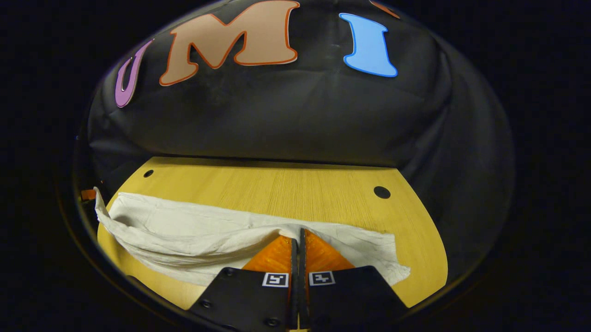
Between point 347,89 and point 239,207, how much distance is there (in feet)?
1.274

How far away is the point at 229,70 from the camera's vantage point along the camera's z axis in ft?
0.749

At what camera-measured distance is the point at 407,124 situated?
1.094ft

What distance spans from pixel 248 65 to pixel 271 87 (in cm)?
8.2

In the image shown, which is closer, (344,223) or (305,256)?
(305,256)

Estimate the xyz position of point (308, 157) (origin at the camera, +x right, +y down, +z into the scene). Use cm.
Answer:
(3.2, -4.0, 39.9)

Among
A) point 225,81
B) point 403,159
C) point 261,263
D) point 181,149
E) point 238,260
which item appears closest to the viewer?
point 261,263

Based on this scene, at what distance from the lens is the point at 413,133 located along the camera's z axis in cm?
35.7

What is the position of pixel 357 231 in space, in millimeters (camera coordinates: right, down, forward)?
(119, 136, 250)

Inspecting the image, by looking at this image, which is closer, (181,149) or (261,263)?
(261,263)

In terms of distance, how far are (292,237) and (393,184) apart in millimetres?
402

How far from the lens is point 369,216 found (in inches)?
11.49

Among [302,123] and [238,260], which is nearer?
[238,260]

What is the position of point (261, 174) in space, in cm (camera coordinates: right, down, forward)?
(-9.7, 1.3, 40.8)

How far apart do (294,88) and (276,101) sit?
0.051 meters

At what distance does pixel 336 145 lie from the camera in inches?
14.66

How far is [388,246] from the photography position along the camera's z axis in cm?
20.7

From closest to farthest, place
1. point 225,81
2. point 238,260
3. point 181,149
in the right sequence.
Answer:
point 238,260 → point 225,81 → point 181,149

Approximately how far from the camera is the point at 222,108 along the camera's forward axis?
0.945 feet

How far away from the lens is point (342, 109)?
308 millimetres

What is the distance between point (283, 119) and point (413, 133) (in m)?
0.404

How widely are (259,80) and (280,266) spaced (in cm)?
34.8

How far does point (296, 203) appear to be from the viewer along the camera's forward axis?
0.325 m
